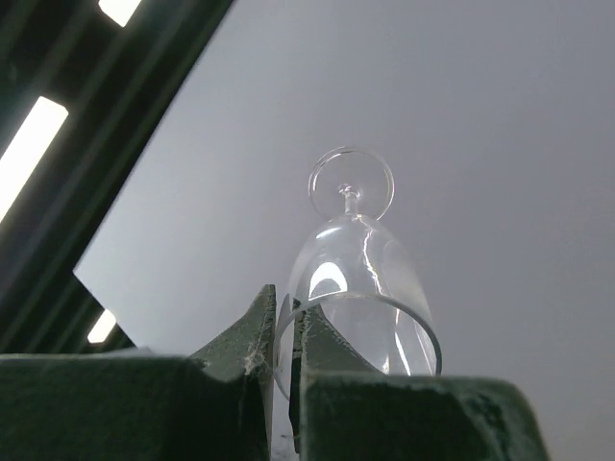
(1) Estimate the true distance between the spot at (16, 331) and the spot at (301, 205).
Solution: 1631 millimetres.
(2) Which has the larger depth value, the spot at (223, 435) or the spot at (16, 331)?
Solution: The spot at (16, 331).
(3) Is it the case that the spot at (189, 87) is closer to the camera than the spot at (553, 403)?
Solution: No.
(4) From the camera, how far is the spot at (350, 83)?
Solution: 613 millimetres.
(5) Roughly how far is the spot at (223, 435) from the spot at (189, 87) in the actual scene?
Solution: 796 millimetres.
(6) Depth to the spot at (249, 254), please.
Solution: 705 millimetres.
